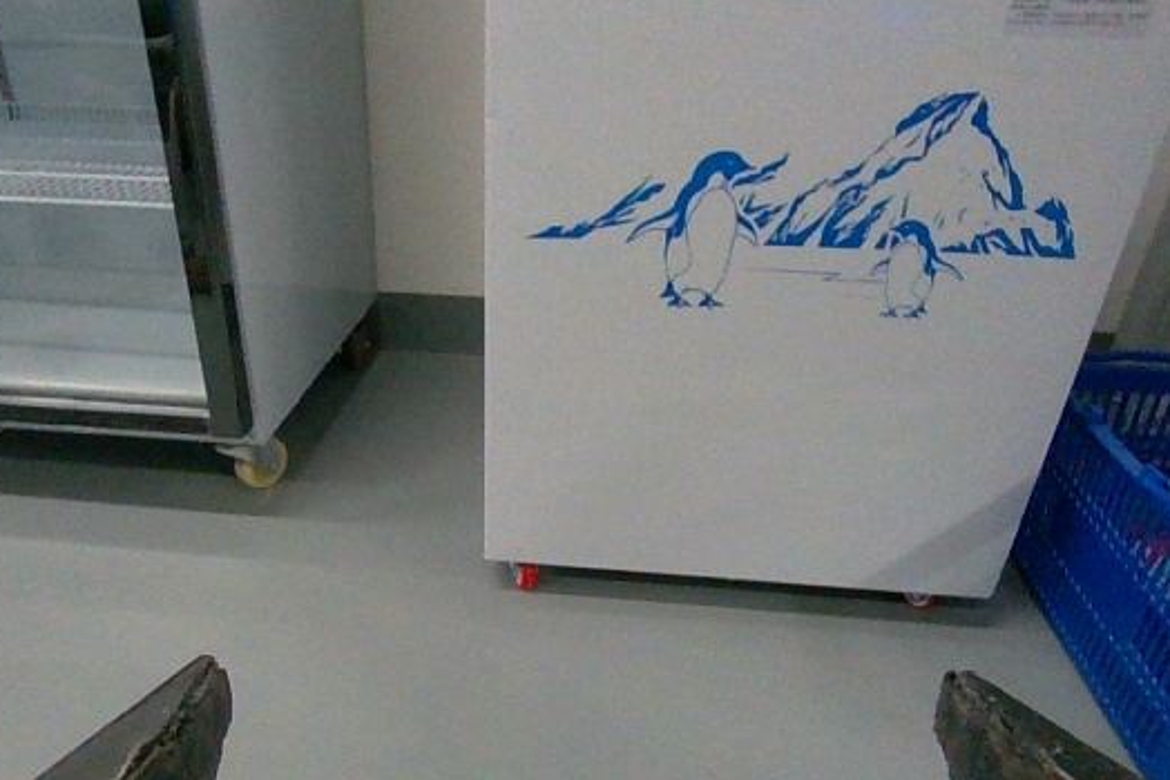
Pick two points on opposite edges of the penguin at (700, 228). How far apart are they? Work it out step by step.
Actual size: about 10.9 cm
Edge pixels: (666, 283), (744, 158)
Apparent size = sqrt((744 - 666)^2 + (283 - 158)^2) = 147 px
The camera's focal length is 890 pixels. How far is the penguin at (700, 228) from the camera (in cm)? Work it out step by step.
Distance = focal length * actual size / apparent size = 890 * 10.9 / 147 = 66.0 cm
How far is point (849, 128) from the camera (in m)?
0.65
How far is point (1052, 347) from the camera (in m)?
0.71
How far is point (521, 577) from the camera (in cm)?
94.3
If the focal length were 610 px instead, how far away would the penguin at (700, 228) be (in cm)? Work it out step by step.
Distance = focal length * actual size / apparent size = 610 * 10.9 / 147 = 45.2 cm
